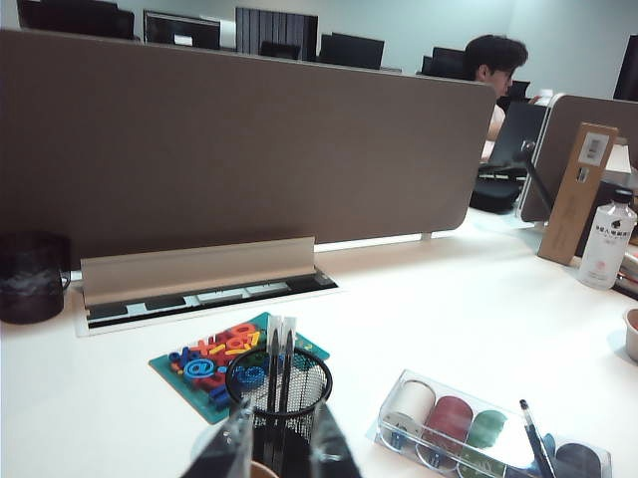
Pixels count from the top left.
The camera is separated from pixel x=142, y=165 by 644 mm.
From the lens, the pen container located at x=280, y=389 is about 409 mm away.
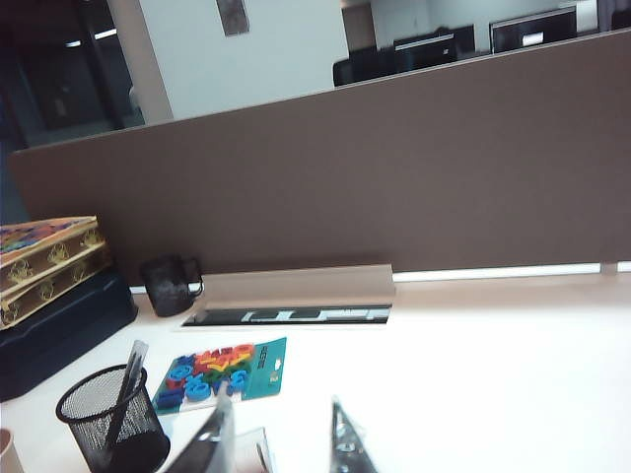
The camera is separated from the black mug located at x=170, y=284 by 833 mm.
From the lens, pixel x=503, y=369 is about 524 mm away.
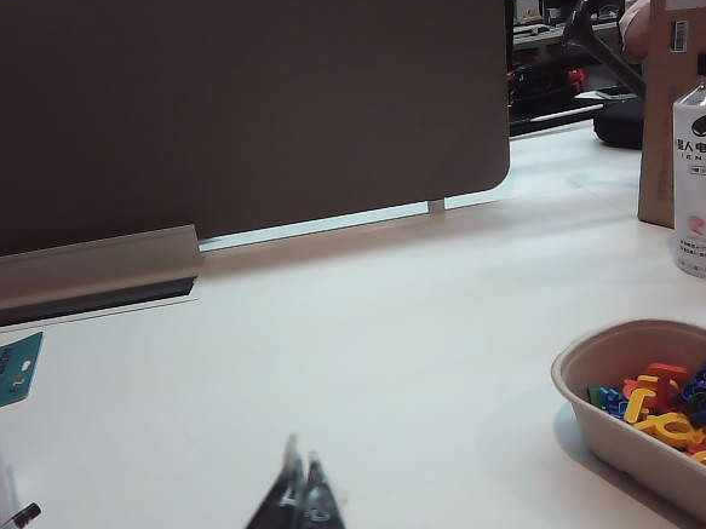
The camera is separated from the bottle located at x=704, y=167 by 444 mm.
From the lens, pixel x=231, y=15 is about 628 mm away.
